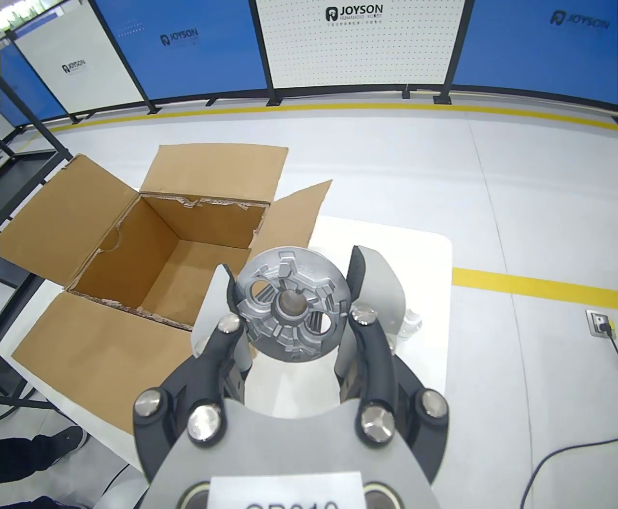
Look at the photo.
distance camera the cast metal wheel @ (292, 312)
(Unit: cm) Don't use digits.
Eleven centimetres

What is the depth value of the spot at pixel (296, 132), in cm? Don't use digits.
One hundred ninety-one centimetres

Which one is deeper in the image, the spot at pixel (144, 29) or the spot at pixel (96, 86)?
The spot at pixel (96, 86)

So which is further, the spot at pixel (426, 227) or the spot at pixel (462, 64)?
The spot at pixel (462, 64)

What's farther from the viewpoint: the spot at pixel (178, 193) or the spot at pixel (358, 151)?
The spot at pixel (358, 151)

